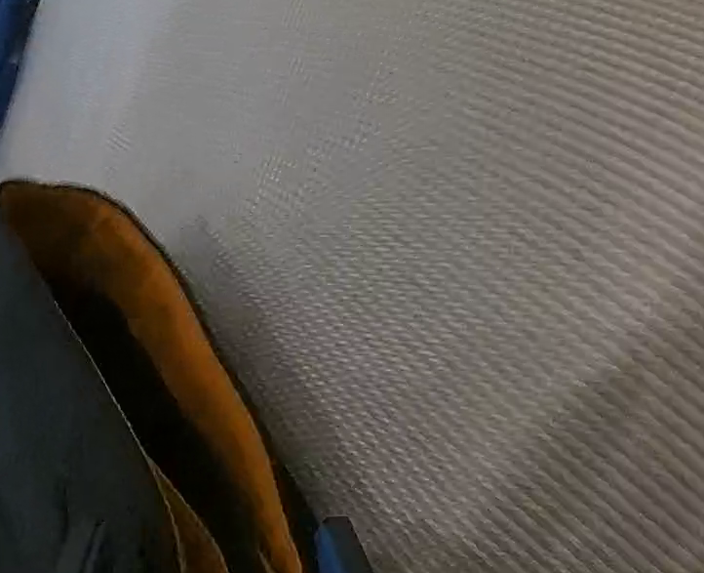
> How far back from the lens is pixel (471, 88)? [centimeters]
The depth is 13.3 cm.
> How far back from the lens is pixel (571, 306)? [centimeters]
The depth is 10.9 cm.
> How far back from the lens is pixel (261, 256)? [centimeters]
The depth is 17.4 cm.
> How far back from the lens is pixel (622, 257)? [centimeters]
The depth is 10.3 cm.
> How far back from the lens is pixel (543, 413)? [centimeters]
The depth is 10.8 cm.
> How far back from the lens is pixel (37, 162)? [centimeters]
The depth is 36.3 cm.
